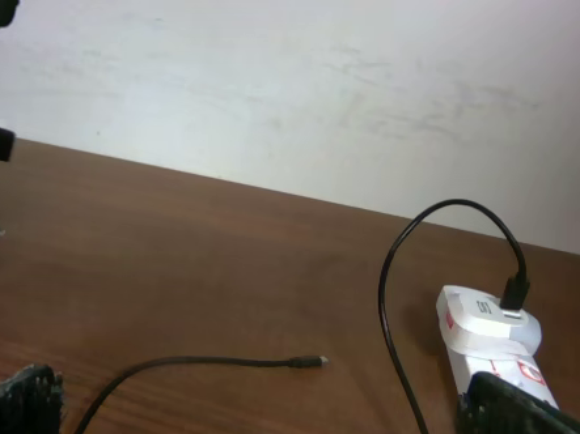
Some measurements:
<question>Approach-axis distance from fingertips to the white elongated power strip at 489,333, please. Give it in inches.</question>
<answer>7.7</answer>
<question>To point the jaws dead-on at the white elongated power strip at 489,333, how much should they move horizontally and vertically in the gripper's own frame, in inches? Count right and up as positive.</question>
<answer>[6.8, -5.4]</answer>
